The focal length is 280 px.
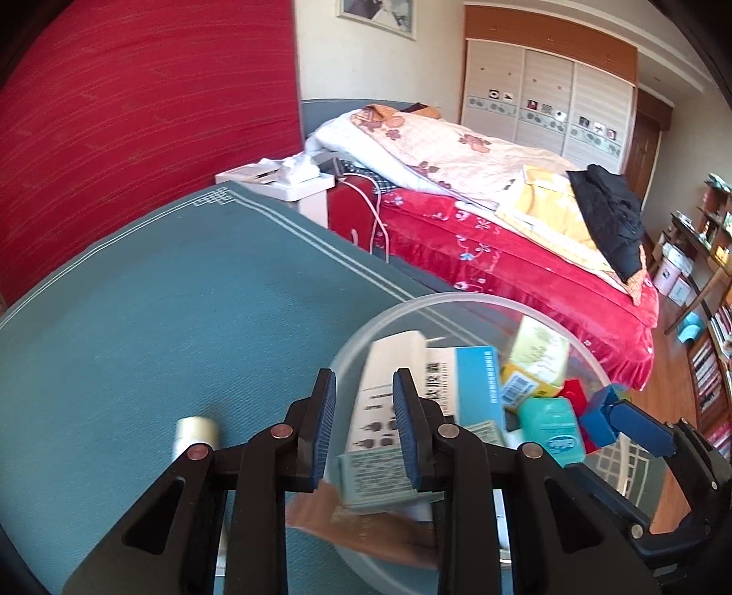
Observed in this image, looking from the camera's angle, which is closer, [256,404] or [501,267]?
[256,404]

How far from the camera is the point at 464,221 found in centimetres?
115.9

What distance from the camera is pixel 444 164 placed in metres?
1.205

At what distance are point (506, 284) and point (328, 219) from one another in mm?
778

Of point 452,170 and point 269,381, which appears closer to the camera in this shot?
point 269,381

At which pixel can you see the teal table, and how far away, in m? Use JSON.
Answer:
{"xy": [160, 321], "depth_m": 0.233}

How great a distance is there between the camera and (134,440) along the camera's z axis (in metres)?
0.144

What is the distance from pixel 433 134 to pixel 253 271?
4.661 feet

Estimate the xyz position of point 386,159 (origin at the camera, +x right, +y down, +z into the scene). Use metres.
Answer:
(0.140, -0.733, 1.272)

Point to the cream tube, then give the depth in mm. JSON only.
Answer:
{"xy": [196, 435], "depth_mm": 147}

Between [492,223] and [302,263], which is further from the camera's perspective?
[492,223]

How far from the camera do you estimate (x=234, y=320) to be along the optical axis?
241 millimetres

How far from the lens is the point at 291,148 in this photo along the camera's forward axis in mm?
1359

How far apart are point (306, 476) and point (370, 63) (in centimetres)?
257.8

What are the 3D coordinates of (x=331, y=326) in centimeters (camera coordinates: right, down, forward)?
(-2.4, 1.8, 24.4)

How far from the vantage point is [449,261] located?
4.052 ft

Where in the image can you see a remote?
(384, 380)

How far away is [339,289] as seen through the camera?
0.280m

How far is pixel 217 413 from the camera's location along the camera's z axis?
175mm

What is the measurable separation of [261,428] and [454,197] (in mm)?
1279
